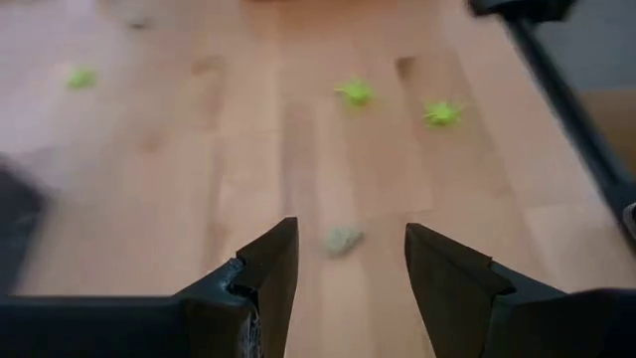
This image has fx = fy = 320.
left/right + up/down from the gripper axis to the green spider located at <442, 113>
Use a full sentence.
Move the gripper 7.2 cm to the right and 2.4 cm up.

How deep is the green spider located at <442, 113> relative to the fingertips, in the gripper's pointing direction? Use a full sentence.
For the fingertips to be even with the green spider located at <442, 113>, the arm must advance 12.5 cm.

